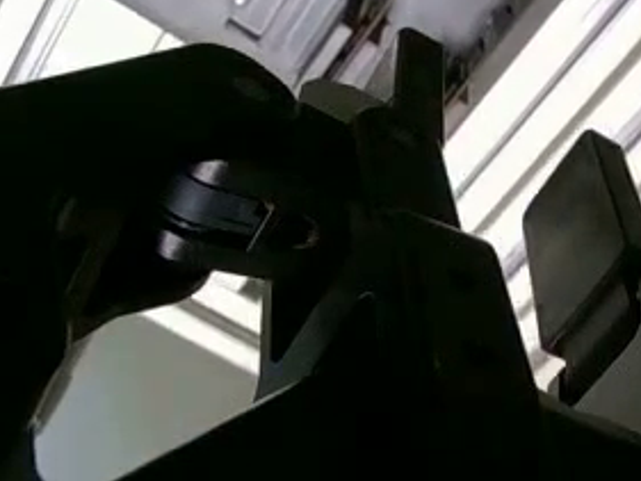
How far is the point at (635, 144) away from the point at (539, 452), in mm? 277
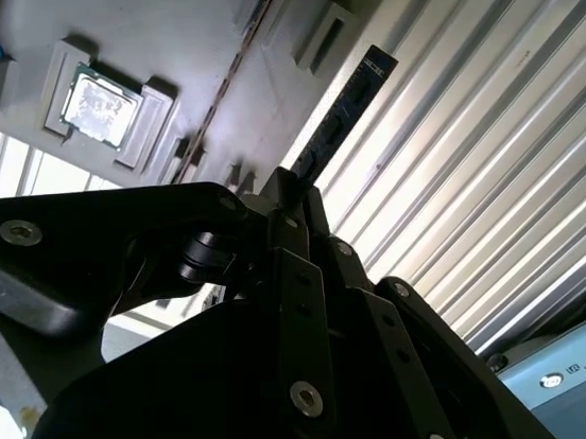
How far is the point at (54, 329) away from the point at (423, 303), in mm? 89
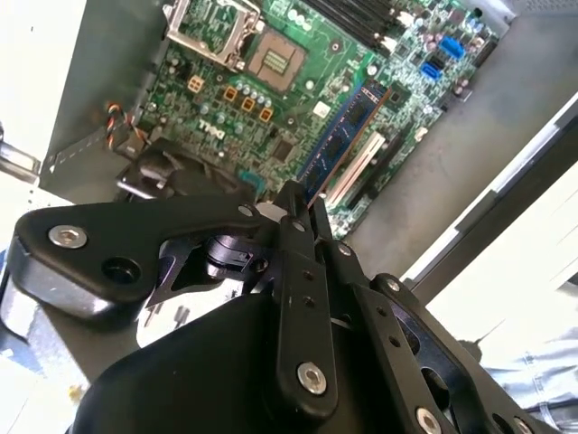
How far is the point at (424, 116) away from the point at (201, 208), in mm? 296
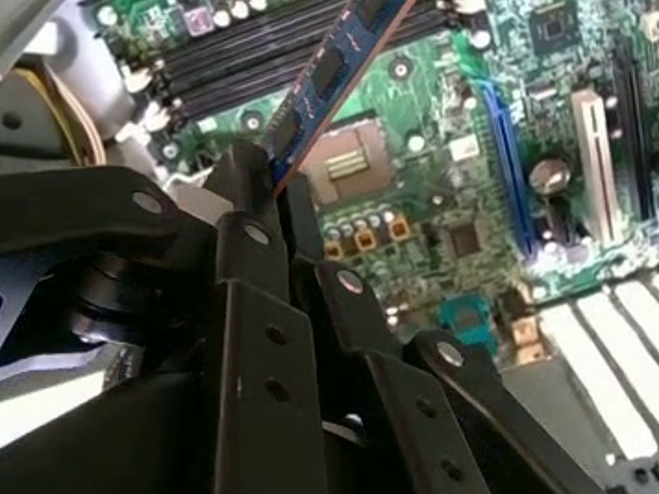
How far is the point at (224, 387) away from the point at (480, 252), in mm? 347
